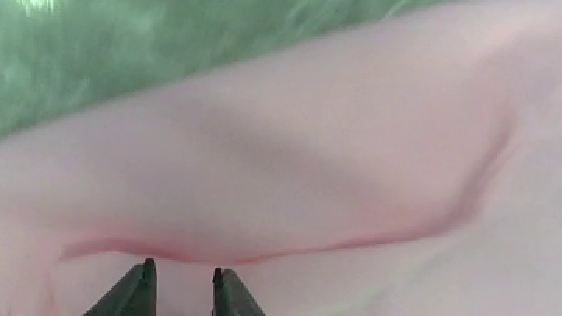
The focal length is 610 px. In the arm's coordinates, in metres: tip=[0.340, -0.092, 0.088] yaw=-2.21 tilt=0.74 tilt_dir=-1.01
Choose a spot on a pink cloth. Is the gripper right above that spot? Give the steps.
Pink cloth: pixel (453, 192)
Spot straight below the gripper: (128, 218)
Offset right in the image ~ 0.135 m
Offset up in the image ~ 0.004 m
Image right, in the arm's axes = (cos(yaw), sin(yaw)) = (cos(-2.21), sin(-2.21)) = (-0.597, -0.803)
Image up, in the arm's axes = (-sin(yaw), cos(yaw)) = (0.803, -0.597)
Move = offset right * image right + offset up * image up = 0.135 * (-0.597, -0.803) + 0.004 * (0.803, -0.597) = (-0.077, -0.111) m
New position = tip + move = (0.340, -0.092) + (-0.077, -0.111) = (0.263, -0.203) m
Length of the move = sqrt((-0.077)**2 + (-0.111)**2) = 0.135 m
Lined up (within 0.02 m)? 0.135 >= 0.02, so no
